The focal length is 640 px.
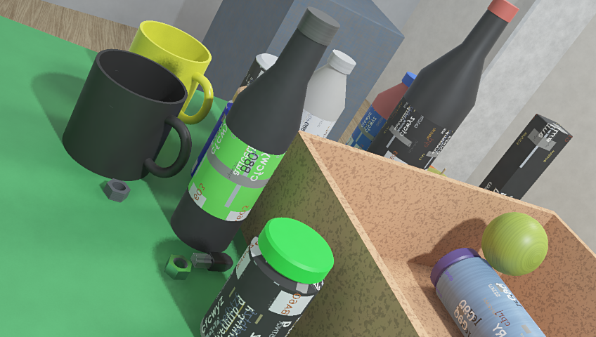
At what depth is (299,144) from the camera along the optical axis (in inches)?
22.94

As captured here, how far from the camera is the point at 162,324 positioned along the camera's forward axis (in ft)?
1.561

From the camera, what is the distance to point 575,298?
0.747m

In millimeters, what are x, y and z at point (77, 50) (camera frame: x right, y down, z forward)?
(-266, -142, 770)

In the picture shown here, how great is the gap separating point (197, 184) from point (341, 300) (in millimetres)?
165

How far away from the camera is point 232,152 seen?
529 millimetres

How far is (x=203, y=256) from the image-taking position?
21.58 inches

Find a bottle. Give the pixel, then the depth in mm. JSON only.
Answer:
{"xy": [441, 95], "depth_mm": 724}

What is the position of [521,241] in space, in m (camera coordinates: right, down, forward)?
(0.233, 0.076, 0.664)

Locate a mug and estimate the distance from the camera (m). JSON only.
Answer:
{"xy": [127, 119], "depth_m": 0.562}

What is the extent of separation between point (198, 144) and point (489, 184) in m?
0.427

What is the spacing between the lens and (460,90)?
72.3 cm

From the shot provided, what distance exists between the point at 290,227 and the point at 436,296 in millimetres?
323

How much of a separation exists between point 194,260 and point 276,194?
0.101 metres

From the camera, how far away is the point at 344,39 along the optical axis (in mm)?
2110

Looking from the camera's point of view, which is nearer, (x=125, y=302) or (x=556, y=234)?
(x=125, y=302)

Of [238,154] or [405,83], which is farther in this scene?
[405,83]

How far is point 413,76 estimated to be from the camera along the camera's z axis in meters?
0.857

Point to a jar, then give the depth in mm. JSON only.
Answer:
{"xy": [270, 283], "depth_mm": 434}

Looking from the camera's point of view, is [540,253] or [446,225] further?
[446,225]

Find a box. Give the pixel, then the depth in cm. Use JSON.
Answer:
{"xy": [527, 158], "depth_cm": 86.5}
